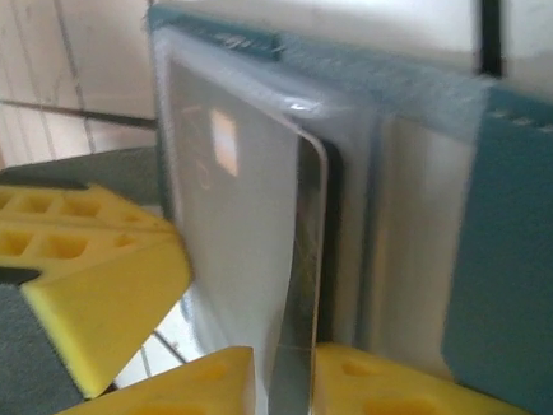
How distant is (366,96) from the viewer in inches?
2.93

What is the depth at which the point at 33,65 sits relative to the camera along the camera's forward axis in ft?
0.936

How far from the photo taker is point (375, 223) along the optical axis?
3.12 inches

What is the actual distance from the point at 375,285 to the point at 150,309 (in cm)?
6.5

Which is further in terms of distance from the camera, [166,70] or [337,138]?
[166,70]

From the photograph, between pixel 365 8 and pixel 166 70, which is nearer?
pixel 365 8

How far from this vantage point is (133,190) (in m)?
0.149

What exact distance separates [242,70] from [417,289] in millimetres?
48

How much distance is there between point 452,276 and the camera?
70mm

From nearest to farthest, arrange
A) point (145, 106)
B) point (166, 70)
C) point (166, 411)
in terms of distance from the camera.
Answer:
point (166, 411) < point (166, 70) < point (145, 106)

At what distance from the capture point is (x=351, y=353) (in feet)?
0.277

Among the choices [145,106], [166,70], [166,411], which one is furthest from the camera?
[145,106]

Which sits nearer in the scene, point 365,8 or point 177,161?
point 365,8

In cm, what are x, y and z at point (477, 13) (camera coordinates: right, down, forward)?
(2.4, -2.4, 6.0)

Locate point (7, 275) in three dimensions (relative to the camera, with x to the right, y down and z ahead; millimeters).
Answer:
(-57, 14, 105)

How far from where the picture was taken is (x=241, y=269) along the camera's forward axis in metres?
0.106

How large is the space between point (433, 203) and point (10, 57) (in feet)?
1.167

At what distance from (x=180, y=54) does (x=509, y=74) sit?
0.230 feet

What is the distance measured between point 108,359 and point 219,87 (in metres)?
0.069

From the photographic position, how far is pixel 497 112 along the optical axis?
2.37 inches

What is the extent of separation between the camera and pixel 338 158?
3.02 inches

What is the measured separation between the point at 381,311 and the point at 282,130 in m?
0.034

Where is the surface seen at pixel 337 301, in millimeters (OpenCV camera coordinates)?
(10, 16, 88)
